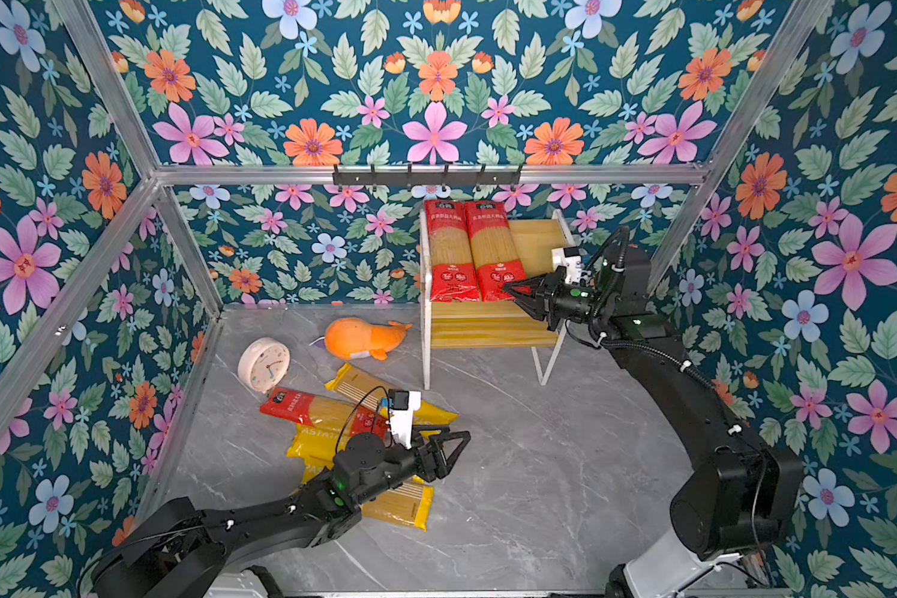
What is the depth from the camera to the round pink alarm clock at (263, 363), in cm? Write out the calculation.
Actual size ≈ 12.5 cm
Edges: (251, 387), (275, 339)
Size in pixels = √((275 − 251)² + (387 − 339)²) = 54 px
Focal length ≈ 440 px
Distance = focal length × actual size ÷ size in pixels = 440 × 12.5 ÷ 54 = 101.9 cm
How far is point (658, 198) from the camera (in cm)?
100.7
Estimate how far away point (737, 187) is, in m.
0.896
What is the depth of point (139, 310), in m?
0.951
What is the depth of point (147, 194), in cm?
93.4
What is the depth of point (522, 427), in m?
0.999
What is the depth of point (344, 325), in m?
1.084
